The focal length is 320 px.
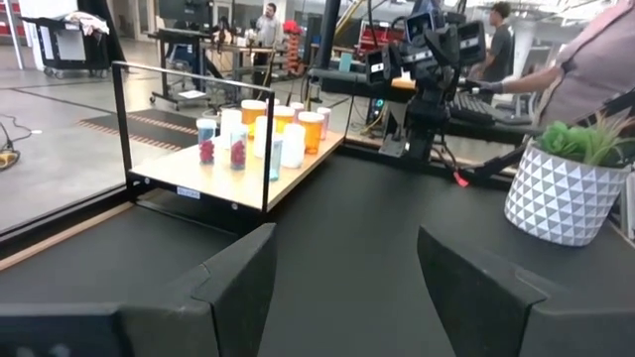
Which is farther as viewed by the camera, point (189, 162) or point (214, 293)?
point (189, 162)

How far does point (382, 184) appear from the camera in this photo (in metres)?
0.489

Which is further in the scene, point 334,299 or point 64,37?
point 64,37

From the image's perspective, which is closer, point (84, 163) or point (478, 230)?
point (478, 230)

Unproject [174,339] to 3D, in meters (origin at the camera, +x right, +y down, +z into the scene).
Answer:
(-0.021, 0.023, 0.046)

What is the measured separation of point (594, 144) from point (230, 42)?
174.91 inches

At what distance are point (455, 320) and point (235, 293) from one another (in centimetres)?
5.6

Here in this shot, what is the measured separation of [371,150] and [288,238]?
1.041ft

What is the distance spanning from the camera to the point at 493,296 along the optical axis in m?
0.067

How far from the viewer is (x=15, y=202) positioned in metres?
1.751

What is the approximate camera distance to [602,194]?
442 mm

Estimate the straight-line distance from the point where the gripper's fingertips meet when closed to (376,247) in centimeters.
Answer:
25.5

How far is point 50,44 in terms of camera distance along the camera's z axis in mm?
4074

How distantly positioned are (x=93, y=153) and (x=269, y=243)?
2.830 meters

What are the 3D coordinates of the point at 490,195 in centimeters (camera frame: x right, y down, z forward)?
(26.1, 2.2, 48.9)

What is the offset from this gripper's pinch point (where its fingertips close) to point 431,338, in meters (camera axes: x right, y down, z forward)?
(0.078, 0.107, 0.145)

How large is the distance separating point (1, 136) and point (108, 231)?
9.887 feet

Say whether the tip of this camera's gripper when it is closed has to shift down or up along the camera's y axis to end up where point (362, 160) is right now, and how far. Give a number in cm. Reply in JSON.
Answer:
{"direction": "up", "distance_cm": 5.7}

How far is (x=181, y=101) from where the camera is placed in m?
3.371

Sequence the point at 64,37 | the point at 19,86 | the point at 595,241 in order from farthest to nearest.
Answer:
1. the point at 64,37
2. the point at 19,86
3. the point at 595,241

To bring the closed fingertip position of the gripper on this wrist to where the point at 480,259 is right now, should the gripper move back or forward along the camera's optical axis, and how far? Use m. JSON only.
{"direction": "back", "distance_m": 0.033}

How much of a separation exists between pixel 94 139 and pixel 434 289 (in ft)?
10.288

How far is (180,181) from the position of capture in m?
0.368

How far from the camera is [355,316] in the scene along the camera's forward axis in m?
0.269

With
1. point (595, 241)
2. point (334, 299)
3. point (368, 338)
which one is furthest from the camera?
point (595, 241)

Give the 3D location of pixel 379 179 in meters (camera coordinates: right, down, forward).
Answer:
(0.093, -0.002, 0.506)

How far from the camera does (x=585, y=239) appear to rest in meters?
0.420
